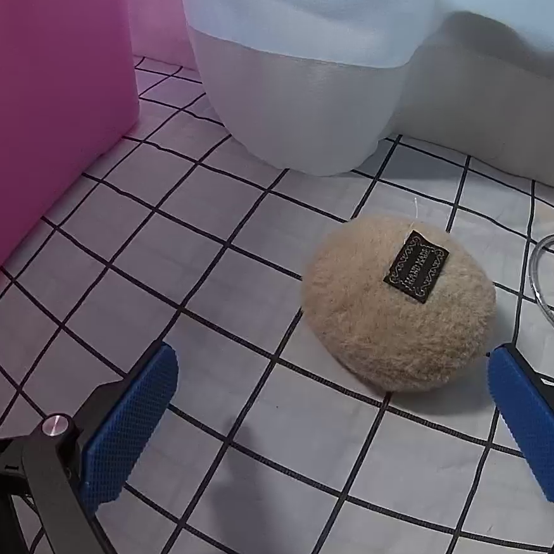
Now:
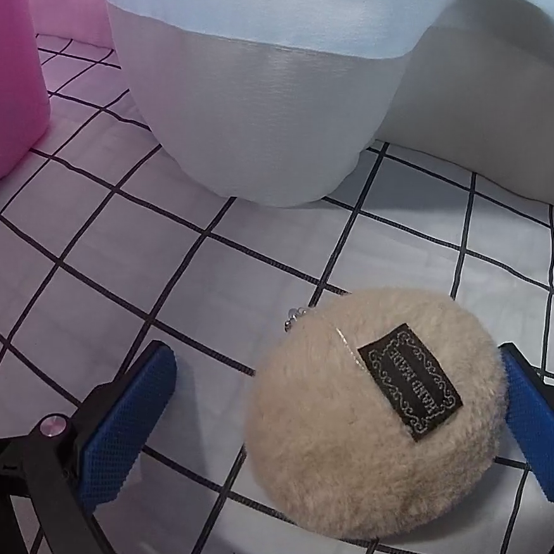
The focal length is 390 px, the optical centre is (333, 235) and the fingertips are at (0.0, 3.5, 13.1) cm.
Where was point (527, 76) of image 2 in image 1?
[501, 77]
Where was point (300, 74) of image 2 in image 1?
[333, 80]
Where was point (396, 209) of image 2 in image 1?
[407, 179]
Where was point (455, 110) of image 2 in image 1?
[449, 107]
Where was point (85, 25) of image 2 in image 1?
[158, 45]
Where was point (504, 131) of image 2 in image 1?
[489, 121]
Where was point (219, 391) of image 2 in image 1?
[274, 290]
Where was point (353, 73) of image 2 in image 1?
[369, 79]
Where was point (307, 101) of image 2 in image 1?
[339, 97]
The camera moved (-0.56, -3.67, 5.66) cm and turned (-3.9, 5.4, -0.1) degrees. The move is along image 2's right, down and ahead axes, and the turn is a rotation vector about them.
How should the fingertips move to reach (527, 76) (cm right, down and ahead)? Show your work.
Same point in image 1: (501, 77)
Lens distortion: large, but it mostly cancels out here
Without the rotation = (501, 77) rotated by (3.9, -5.4, 0.1) degrees = (464, 52)
Shift in x = 464 - 527 = -63 px
Pixels from centre = 464 - 333 = 131 px
Depth = (focal length · move right - pixels from centre · move ahead) / shift = (390 · (-0.56) - 131 · 5.66) / (-63) = (-218.4 - 741.46) / (-63) = -959.86 / (-63) = 15.2 cm
Right of the camera ≈ 8.9 cm
Down from the camera ≈ -7.3 cm
From the fingertips = (right, down, depth) - fingertips = (8.9, -7.3, 15.2) - (0.0, 3.5, 13.1) = (8.9, -10.8, 2.1) cm
If I closed now, would that point be between the fingertips? no
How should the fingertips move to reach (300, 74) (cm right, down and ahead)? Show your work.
Same point in image 1: (333, 80)
Lens distortion: too large to triangulate
Estimated depth ≈ 11.3 cm
Right of the camera ≈ -1.0 cm
Down from the camera ≈ -5.0 cm
From the fingertips = (right, down, depth) - fingertips = (-1.0, -5.0, 11.3) - (0.0, 3.5, 13.1) = (-1.0, -8.5, -1.8) cm
If I closed now, would that point be between the fingertips? no
